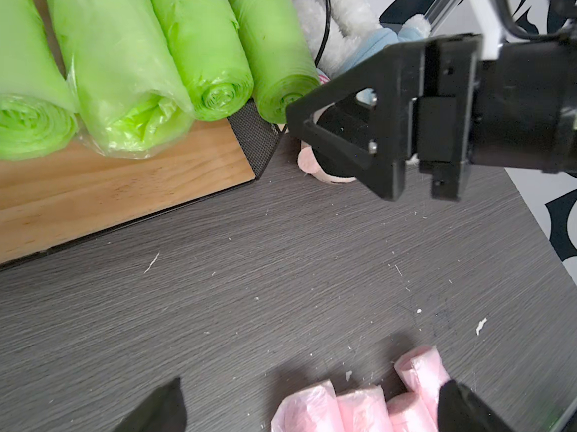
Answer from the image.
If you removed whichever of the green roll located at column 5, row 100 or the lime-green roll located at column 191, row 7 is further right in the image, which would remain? the green roll
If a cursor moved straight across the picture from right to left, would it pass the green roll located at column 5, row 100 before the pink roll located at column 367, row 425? no
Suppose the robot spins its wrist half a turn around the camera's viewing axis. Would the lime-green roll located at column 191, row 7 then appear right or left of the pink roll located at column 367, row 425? right
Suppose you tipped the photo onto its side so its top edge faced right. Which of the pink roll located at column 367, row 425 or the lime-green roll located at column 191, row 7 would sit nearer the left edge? the pink roll
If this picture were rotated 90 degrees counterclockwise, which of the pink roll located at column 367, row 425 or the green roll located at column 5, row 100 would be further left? the green roll
